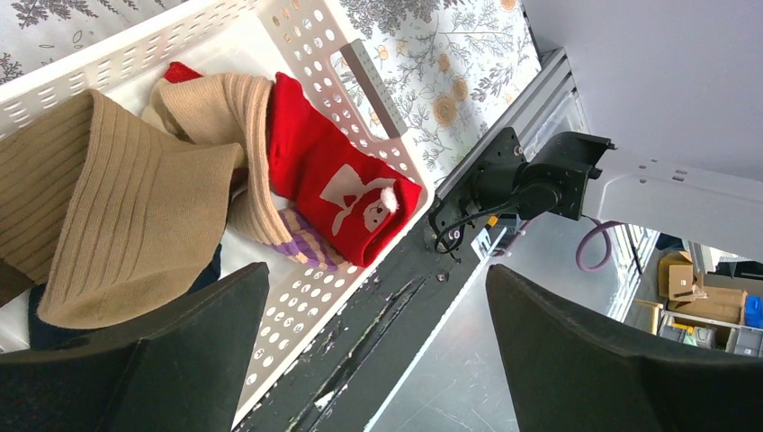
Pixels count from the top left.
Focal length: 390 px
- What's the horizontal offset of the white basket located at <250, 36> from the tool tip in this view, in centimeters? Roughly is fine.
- 11 centimeters to the left
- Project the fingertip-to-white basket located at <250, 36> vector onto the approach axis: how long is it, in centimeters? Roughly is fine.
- ~23 centimeters
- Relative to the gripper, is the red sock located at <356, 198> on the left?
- Yes
